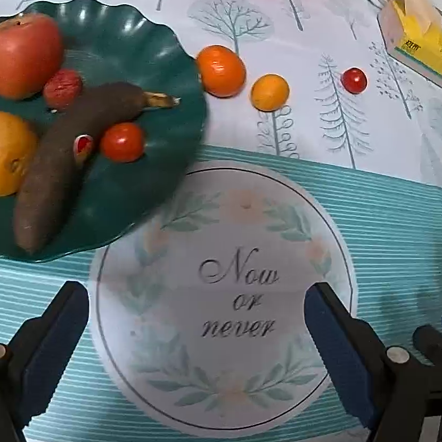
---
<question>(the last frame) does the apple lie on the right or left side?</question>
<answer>left</answer>
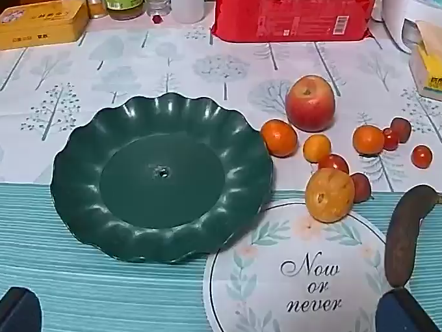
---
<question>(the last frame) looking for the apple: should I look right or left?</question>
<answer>right</answer>
